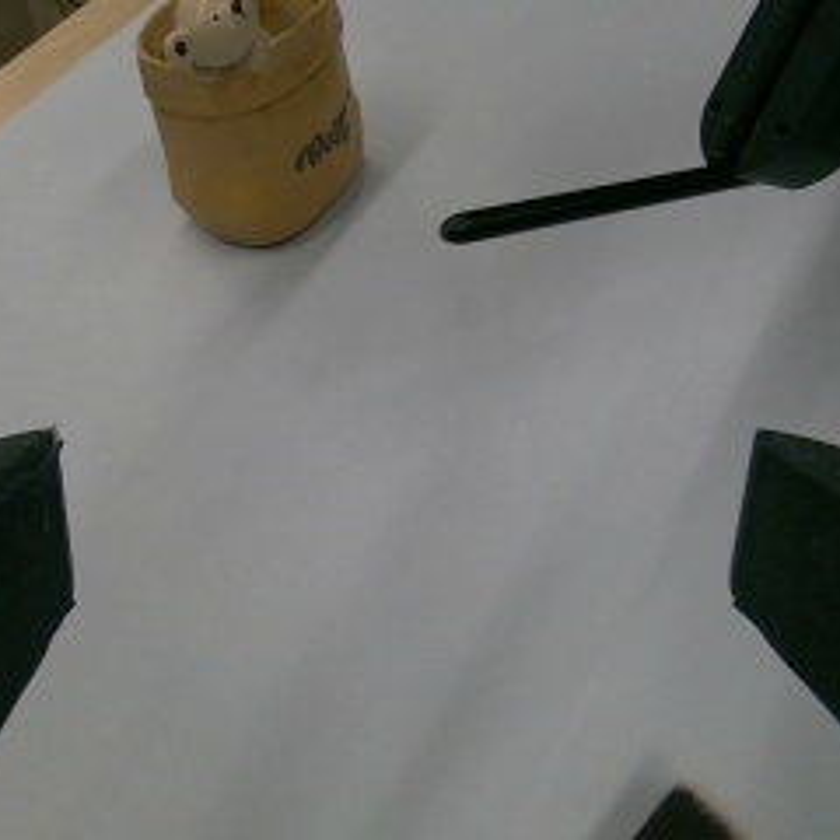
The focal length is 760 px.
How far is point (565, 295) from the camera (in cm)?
26.7
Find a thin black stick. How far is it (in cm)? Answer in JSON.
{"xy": [579, 201], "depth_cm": 14.7}
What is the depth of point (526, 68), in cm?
34.9
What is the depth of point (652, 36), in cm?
34.3
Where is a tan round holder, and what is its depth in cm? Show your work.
Position in the image: (253, 124)
Edge pixels: (159, 136), (355, 96)
Apparent span = √((355 − 159)² + (136 − 96)²) = 200 px
Actual span ≈ 7.7 cm
Distance from the camera = focal length × actual span ÷ apparent span = 760 × 7.7 ÷ 200 = 29.3 cm
